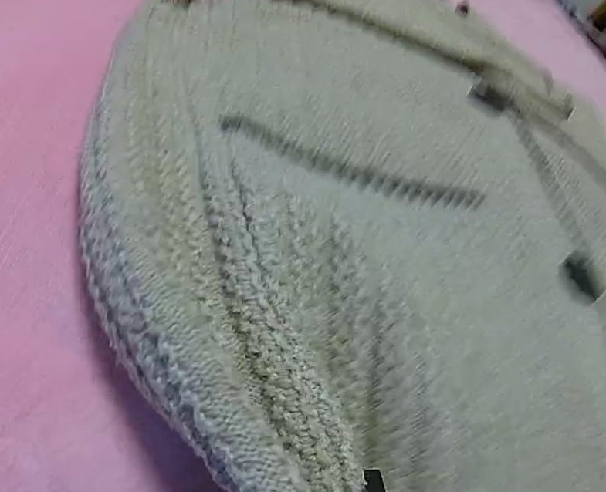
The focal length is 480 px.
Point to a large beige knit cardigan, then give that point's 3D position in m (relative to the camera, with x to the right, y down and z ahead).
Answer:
(377, 242), at (0.027, -0.002, 0.172)

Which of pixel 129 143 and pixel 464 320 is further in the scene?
pixel 464 320

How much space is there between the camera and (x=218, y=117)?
0.586 ft

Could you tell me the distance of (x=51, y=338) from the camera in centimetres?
13.3

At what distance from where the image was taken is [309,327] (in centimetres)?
13.4

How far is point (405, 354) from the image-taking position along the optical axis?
0.479 feet

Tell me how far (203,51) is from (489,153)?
17.3 centimetres

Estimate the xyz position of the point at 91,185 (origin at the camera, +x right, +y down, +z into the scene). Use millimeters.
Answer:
(-62, -21, 132)

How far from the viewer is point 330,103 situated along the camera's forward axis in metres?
0.224

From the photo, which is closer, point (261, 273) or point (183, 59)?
point (261, 273)

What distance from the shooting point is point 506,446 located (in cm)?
14.9

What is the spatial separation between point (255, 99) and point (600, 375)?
210 millimetres

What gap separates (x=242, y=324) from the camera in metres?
0.113

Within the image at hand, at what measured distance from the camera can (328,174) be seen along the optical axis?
18.7 cm

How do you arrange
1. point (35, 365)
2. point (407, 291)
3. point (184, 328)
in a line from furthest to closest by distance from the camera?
point (407, 291), point (35, 365), point (184, 328)

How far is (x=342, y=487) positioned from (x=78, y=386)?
8.6cm

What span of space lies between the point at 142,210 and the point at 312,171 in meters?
0.076

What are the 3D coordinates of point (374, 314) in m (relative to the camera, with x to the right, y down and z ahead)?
(0.023, 0.021, 0.149)
